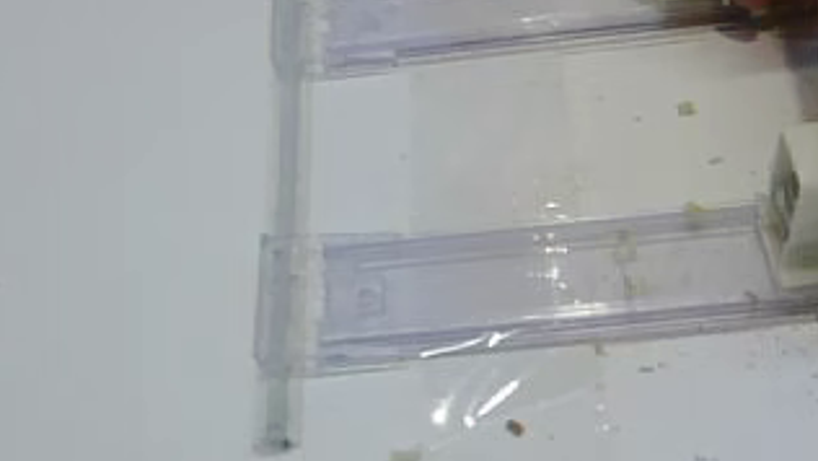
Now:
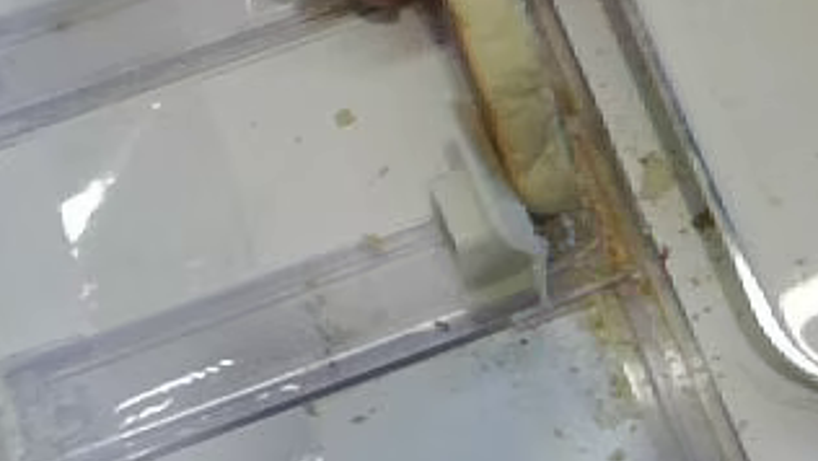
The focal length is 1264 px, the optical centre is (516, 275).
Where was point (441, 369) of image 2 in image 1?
[740, 344]
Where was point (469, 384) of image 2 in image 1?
[767, 364]
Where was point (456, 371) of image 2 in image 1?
[756, 349]
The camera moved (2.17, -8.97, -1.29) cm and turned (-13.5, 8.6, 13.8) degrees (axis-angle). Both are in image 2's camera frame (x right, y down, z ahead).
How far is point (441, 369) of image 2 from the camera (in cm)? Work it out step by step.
Same point in image 1: (740, 344)
Lens distortion: small
Without the rotation = (740, 344) rotated by (13.5, -8.6, -13.8) degrees = (525, 14)
Parallax in y = 14 − 369 = -355 px
Pixels from centre = 14 − 275 = -261 px
Depth = (focal length × move down − pixels from centre × move ahead) / parallax = (1264 × (-8.97) − (-261) × (-1.29)) / (-355) = (-11338.08 − 336.69) / (-355) = -11674.77 / (-355) = 32.9 cm
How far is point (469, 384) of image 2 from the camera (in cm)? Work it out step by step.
Same point in image 1: (767, 364)
Lens distortion: small
Without the rotation = (767, 364) rotated by (13.5, -8.6, -13.8) degrees = (555, 28)
Parallax in y = 28 − 384 = -356 px
Pixels from centre = 28 − 275 = -247 px
Depth = (focal length × move down − pixels from centre × move ahead) / parallax = (1264 × (-8.97) − (-247) × (-1.29)) / (-356) = (-11338.08 − 318.63) / (-356) = -11656.71 / (-356) = 32.7 cm
